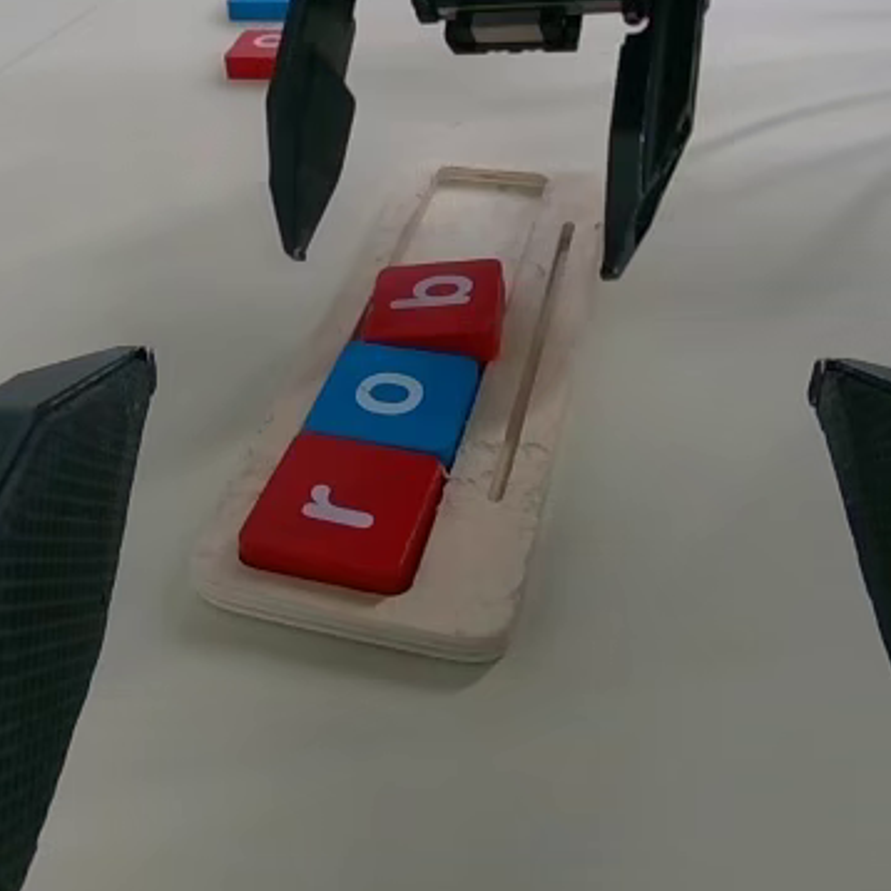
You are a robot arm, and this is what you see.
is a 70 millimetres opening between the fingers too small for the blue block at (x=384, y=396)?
Nope.
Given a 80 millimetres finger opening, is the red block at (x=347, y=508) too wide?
Nope.
